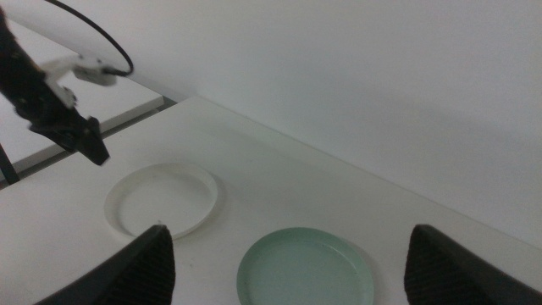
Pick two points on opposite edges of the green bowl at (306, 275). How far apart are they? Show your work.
Actual span ≈ 18.6 cm
Opposite edges: (239, 266), (368, 266)
Span in the image = 368 - 239 = 129 px
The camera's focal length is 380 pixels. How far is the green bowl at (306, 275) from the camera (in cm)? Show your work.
Distance from the camera = focal length * actual span / span in the image = 380 * 18.6 / 129 = 54.8 cm
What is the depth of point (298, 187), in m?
0.712
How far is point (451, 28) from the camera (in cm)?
53.6
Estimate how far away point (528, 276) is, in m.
0.560
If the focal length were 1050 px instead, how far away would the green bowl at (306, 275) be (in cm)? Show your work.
Distance from the camera = focal length * actual span / span in the image = 1050 * 18.6 / 129 = 151.4 cm
